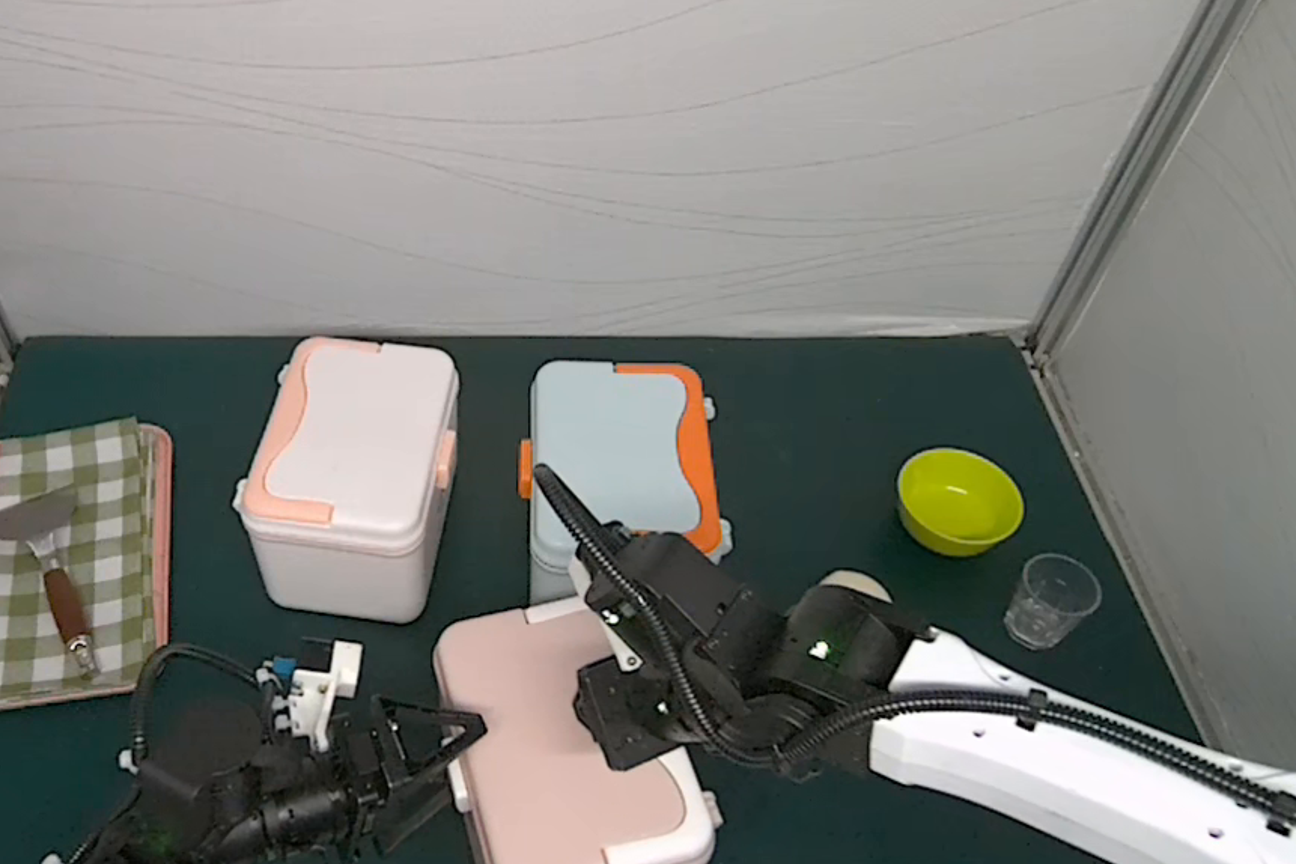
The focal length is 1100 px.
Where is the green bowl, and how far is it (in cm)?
(955, 501), 108.3 cm
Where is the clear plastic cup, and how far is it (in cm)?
(1054, 590), 99.7 cm
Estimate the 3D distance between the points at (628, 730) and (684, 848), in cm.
11.1
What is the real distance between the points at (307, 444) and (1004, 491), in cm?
66.4
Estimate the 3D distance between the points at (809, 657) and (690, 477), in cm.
39.2
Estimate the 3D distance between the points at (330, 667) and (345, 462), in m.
0.209
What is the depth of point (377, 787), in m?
0.694
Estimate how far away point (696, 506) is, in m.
0.907
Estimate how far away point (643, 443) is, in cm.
95.5
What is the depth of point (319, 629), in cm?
104.1
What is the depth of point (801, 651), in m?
0.545
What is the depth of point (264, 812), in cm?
69.5
